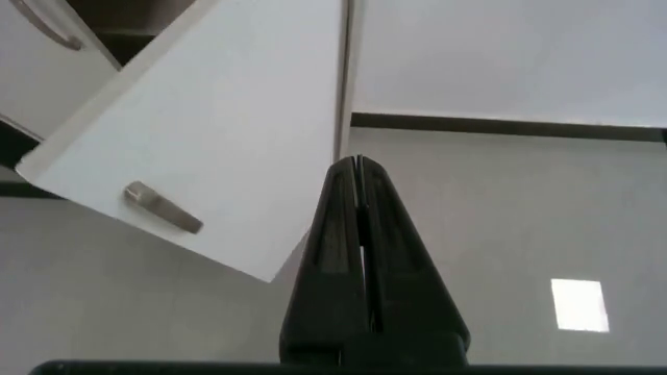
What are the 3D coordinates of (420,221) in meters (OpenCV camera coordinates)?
(0.262, 0.106, 1.014)

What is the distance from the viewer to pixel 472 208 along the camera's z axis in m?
1.03

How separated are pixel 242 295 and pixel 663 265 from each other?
1.19m

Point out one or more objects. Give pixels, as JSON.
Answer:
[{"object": "door", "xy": [229, 135]}]

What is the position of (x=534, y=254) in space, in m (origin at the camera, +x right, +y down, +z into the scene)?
(0.581, 0.199, 0.976)

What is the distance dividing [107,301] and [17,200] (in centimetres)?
47.1

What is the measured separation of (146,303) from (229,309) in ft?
0.79

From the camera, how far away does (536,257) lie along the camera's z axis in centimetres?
97.2

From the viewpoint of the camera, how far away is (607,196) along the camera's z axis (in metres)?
1.03

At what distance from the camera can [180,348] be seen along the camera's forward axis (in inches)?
35.91

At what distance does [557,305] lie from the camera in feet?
3.05

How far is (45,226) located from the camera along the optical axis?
3.404 ft

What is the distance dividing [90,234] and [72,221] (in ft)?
0.25

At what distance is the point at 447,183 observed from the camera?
1054mm

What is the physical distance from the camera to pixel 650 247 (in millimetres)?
974
